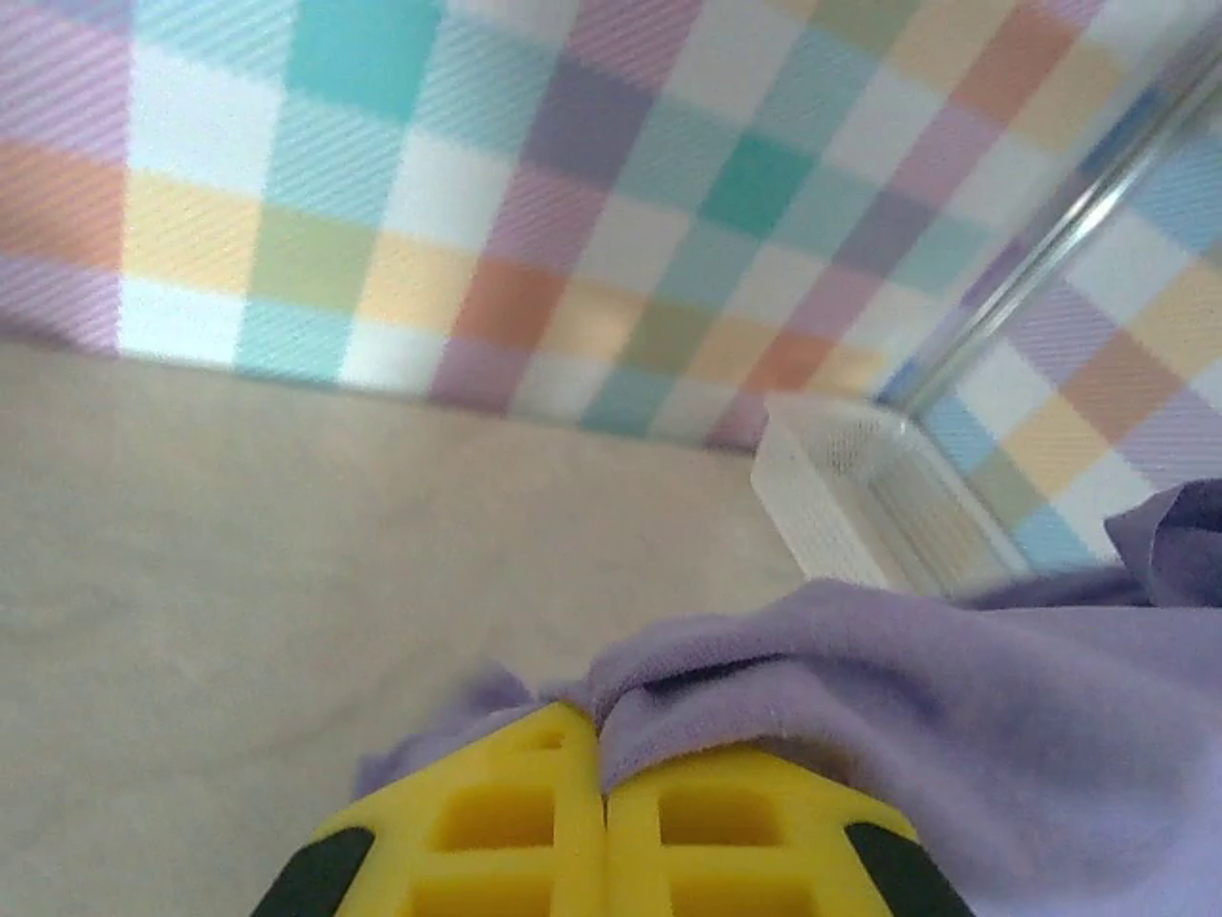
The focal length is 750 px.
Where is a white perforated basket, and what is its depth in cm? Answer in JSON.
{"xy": [867, 505], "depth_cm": 95.1}
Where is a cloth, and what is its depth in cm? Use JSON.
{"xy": [1037, 730], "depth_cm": 8.3}
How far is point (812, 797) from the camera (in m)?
0.07
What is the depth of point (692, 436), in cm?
90.6
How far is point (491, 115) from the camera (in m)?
0.56
